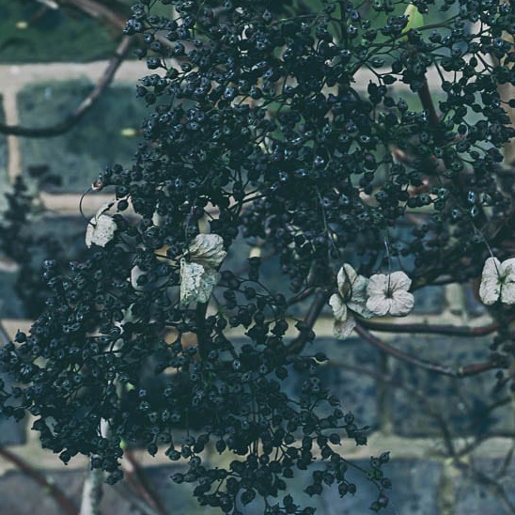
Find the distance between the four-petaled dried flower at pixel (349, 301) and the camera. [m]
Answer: 0.640 m
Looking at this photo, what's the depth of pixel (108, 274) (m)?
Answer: 0.641 m
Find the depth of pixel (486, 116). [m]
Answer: 0.644 m
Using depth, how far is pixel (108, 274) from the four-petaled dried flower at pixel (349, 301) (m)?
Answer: 0.115 m
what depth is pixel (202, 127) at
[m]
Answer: 0.628 m
